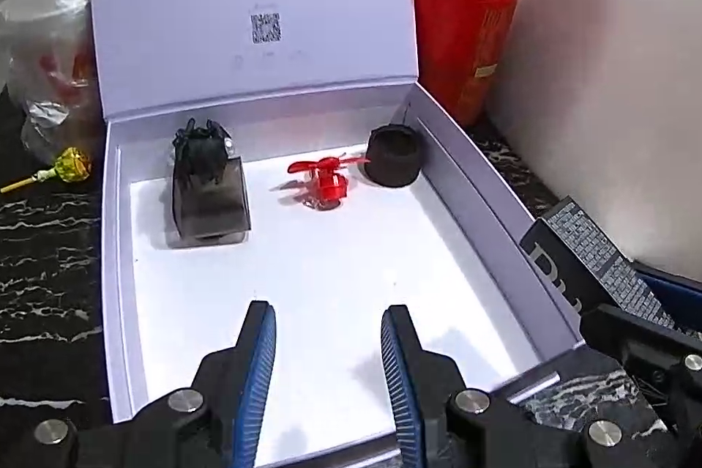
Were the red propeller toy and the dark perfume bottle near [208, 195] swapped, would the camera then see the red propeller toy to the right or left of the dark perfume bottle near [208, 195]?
left

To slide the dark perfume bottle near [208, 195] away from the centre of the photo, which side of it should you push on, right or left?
right

